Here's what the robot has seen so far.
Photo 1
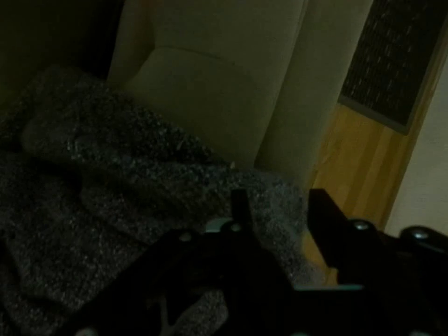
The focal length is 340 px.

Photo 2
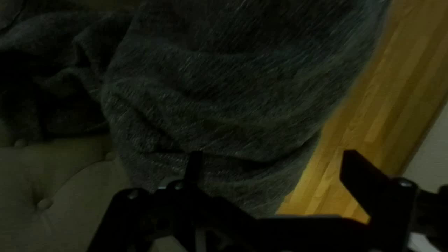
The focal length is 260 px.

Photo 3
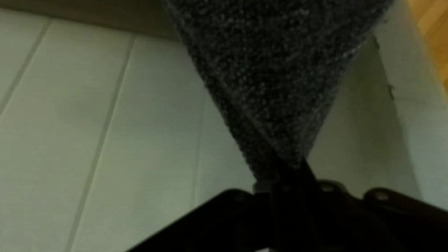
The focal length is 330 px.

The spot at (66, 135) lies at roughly 27.5 centimetres from the camera.
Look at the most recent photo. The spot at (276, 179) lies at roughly 14.2 centimetres from the camera.
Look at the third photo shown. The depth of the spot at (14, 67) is 29.8 centimetres.
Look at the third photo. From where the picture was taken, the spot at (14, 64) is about 30.0 centimetres away.
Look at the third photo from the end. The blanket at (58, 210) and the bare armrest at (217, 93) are 13.2 centimetres apart.
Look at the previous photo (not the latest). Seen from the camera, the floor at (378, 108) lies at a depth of 108.7 centimetres.
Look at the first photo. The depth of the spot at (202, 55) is 22.6 centimetres.
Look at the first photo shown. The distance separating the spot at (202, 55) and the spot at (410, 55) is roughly 122.6 centimetres.
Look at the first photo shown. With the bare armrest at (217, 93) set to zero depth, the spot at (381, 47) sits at 92.5 centimetres.
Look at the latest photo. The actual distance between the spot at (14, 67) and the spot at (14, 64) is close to 0.4 centimetres.
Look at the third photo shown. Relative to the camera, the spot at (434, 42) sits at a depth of 111.7 centimetres.
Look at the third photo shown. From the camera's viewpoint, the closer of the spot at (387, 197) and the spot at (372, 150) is the spot at (387, 197).
